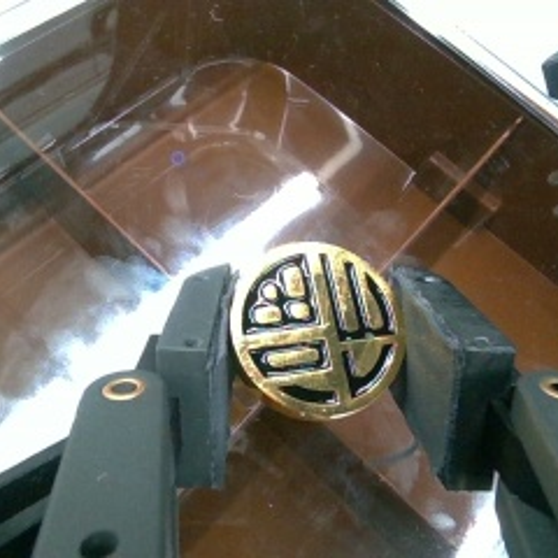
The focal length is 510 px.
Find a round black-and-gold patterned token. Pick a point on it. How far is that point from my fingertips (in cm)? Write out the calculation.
Where the fingertips would meet: at (310, 312), depth ≈ 11.4 cm
Round black-and-gold patterned token: at (317, 328), depth ≈ 9.3 cm
Forward = object depth - fingertip depth = 9.3 - 11.4 = -2.1 cm
Right of the fingertips ≈ 0.0 cm
Down from the fingertips ≈ 0.2 cm
Distance = sqrt(forward^2 + right^2 + down^2) = sqrt((-2.1)^2 + 0.0^2 + 0.2^2) = 2.1 cm
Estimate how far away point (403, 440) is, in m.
0.18
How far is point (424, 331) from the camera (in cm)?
8.4
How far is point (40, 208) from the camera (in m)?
0.19
